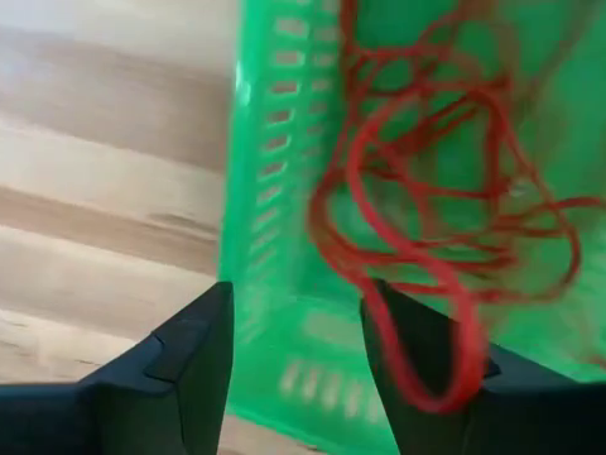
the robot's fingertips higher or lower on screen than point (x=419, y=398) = Higher.
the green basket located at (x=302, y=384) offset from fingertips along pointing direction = 1.1 cm.
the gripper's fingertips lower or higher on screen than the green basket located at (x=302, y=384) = Higher.
